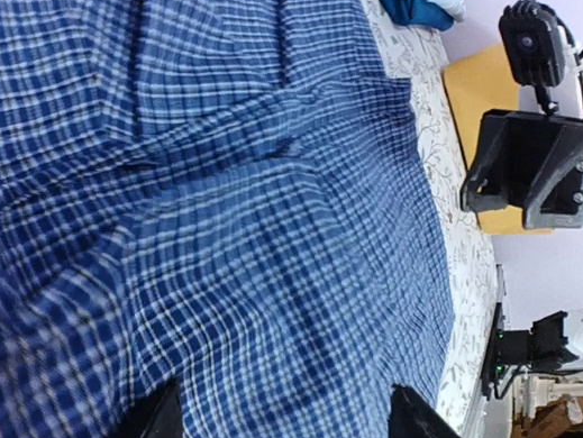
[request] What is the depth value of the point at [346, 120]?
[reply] 0.219 m
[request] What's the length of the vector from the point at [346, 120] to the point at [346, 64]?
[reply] 0.047 m
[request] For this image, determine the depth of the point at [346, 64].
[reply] 0.236 m
